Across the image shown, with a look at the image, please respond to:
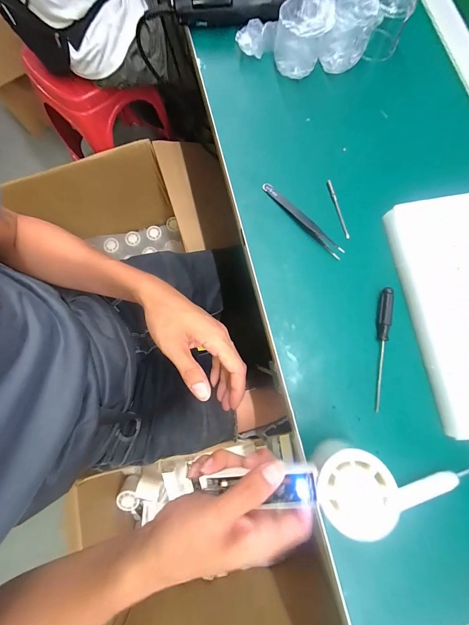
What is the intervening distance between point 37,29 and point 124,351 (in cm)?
78.3

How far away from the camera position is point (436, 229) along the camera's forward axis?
1.004ft

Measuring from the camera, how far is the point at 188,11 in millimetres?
371

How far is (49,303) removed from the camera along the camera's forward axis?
13.99 inches

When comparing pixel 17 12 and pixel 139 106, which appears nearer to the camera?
pixel 17 12

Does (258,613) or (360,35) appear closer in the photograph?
(360,35)

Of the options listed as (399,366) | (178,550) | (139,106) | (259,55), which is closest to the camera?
(178,550)

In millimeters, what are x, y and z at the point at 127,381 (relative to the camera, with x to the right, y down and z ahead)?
(-162, 104, 416)

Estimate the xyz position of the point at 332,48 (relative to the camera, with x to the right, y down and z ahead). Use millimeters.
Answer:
(128, -347, 355)

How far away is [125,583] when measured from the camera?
0.691ft

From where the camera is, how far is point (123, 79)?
68.1 centimetres

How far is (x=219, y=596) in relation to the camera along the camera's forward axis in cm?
64.2

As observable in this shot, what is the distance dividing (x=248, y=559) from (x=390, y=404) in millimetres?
196

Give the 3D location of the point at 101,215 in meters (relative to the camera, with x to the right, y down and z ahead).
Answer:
(-0.513, -0.373, 1.049)

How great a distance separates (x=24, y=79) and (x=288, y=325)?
1389 millimetres

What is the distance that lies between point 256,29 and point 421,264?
1.216ft

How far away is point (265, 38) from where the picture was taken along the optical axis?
36.3 cm

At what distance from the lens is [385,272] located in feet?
1.036

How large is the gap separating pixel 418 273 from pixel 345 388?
155 millimetres

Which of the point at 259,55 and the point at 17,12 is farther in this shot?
the point at 17,12

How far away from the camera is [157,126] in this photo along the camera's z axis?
1.014 metres

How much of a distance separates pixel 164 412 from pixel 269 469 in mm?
255

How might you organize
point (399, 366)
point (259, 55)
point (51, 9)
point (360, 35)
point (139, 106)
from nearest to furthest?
point (399, 366) → point (360, 35) → point (259, 55) → point (51, 9) → point (139, 106)
